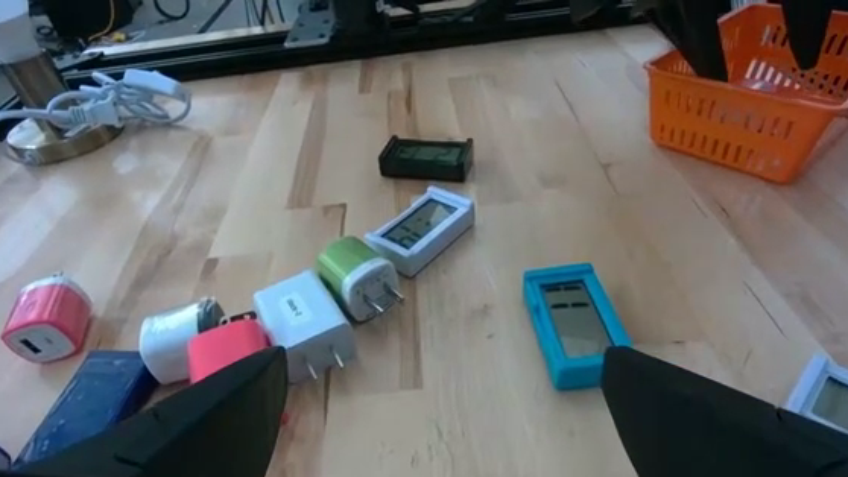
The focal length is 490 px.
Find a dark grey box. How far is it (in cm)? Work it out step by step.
Pixel: (427, 155)
Endpoints: (379, 157), (471, 160)
Span in the image = sqrt((471 - 379)**2 + (160 - 157)**2) = 92 px
Actual span ~ 6.5 cm
Depth = focal length * actual span / span in the image = 490 * 6.5 / 92 = 34.6 cm
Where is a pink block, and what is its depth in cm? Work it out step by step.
Pixel: (37, 316)
Endpoints: (31, 362), (68, 279)
Span in the image = sqrt((68 - 31)**2 + (362 - 279)**2) = 91 px
Actual span ~ 4.6 cm
Depth = focal length * actual span / span in the image = 490 * 4.6 / 91 = 24.8 cm
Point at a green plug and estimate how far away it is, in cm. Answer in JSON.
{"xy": [354, 280], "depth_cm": 23.7}
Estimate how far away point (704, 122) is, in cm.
31.1
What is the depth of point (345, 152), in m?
0.388
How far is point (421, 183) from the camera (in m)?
0.345
